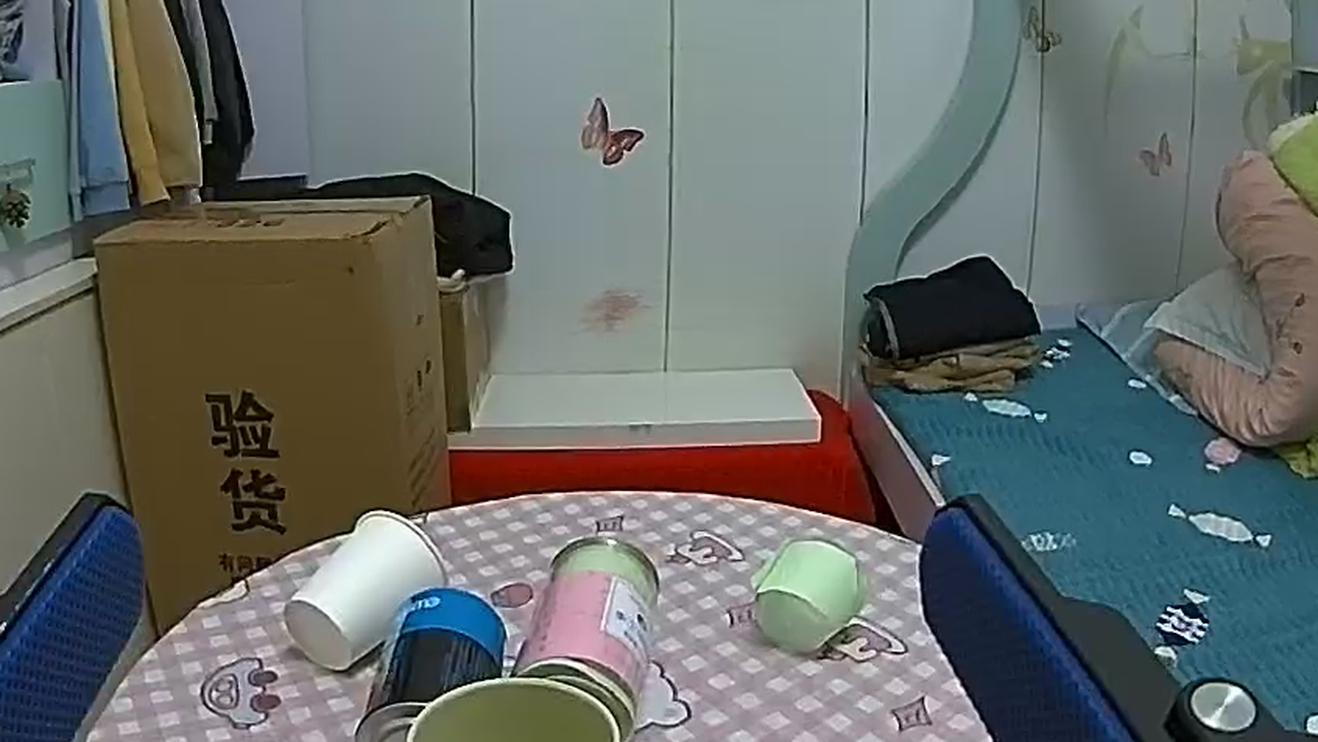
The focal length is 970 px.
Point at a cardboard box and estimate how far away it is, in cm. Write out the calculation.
Location: (465, 296)
Edge pixels: (452, 430), (471, 279)
Apparent span = √((471 - 452)² + (430 - 279)²) = 152 px
Real span ≈ 27.4 cm
Depth = focal length · real span / apparent span = 970 · 27.4 / 152 = 174.9 cm
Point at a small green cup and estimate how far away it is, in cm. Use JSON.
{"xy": [810, 585], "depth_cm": 50.9}
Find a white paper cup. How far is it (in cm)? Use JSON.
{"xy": [352, 599], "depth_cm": 52.0}
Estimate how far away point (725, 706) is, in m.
0.474
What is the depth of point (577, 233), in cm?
193.7
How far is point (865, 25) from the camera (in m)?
1.817
